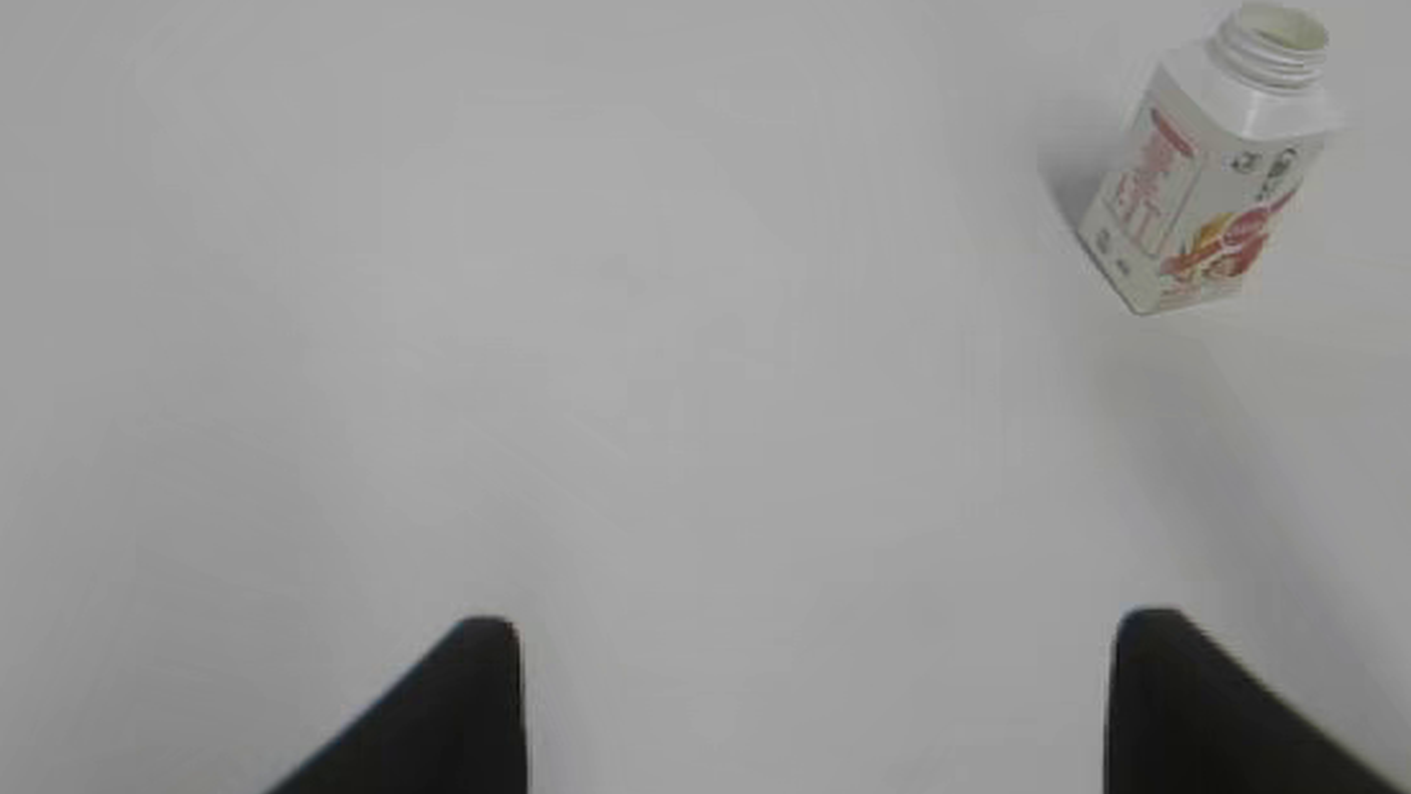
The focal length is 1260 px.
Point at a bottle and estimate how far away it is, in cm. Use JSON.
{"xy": [1215, 157], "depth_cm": 39.8}
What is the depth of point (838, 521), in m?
0.386
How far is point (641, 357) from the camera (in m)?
0.420
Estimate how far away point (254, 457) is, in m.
0.377
